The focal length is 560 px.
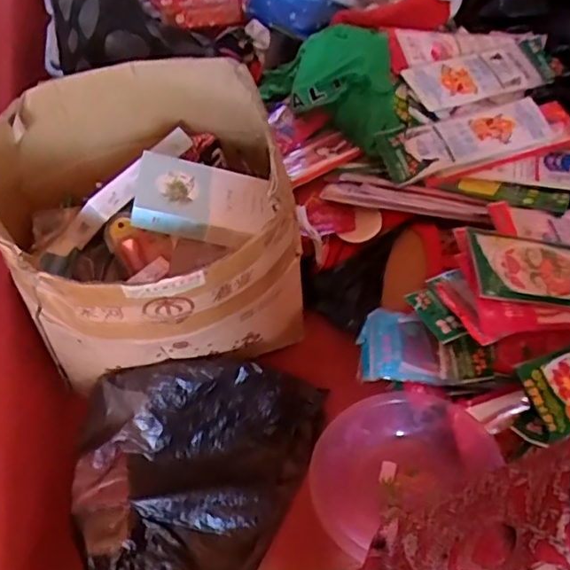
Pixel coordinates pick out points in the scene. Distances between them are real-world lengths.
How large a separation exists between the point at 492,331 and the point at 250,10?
0.949 meters

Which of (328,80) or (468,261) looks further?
(328,80)

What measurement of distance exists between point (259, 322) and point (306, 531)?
28.8cm

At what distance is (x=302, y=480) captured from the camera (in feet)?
2.513

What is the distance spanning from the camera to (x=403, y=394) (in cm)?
79.9

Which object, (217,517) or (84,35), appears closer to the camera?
(217,517)

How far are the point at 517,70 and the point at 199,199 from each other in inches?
27.97

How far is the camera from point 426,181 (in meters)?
0.939

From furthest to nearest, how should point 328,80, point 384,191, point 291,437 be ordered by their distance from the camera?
point 328,80 > point 384,191 > point 291,437

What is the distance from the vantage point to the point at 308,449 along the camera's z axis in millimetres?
809

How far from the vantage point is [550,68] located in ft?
3.701

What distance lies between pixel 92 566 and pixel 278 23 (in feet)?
3.744

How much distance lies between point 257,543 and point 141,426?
0.218 metres

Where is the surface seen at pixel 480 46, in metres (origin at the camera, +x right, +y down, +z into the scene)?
(0.374, -0.455, 1.127)

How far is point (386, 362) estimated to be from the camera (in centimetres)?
77.8

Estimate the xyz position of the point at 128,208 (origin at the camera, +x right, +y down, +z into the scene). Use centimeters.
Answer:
(-20.3, -9.9, 73.0)

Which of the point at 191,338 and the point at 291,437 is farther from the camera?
the point at 291,437

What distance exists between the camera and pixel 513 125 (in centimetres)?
97.5

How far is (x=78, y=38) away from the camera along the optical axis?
1046mm

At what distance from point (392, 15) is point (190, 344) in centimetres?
80.2

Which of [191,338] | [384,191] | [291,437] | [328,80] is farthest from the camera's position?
[328,80]

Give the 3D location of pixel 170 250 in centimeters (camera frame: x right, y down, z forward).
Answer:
(-15.4, -4.6, 75.5)

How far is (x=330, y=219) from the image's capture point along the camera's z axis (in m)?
0.959
